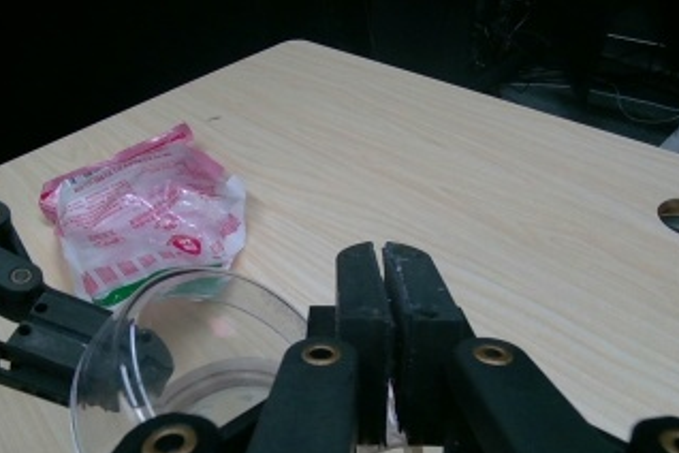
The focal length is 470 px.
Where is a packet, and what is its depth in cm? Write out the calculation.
Position in the image: (141, 210)
Edges: (65, 253), (239, 181)
Span in the image = √((239 − 65)² + (253 − 181)²) = 188 px
Actual span ≈ 14.1 cm
Distance = focal length × actual span / span in the image = 470 × 14.1 / 188 = 35.2 cm
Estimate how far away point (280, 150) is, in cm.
45.9
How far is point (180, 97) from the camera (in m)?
0.57
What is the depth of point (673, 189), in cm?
37.3
